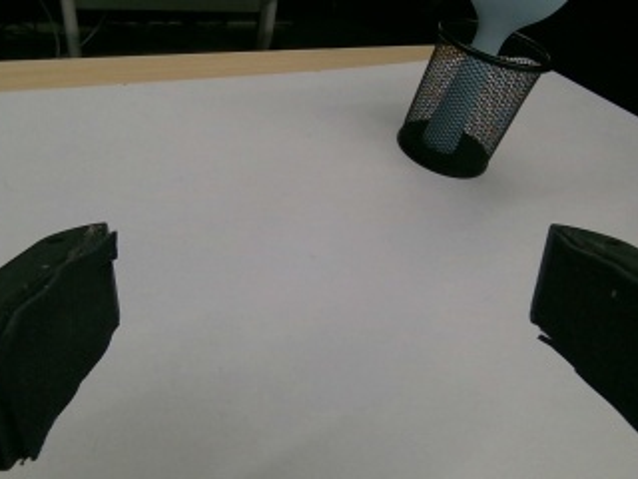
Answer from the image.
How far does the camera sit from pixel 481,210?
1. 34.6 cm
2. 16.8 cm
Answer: 1
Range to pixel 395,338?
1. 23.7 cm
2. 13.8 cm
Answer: 1
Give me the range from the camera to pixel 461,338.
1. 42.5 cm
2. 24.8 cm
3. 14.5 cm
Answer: 2
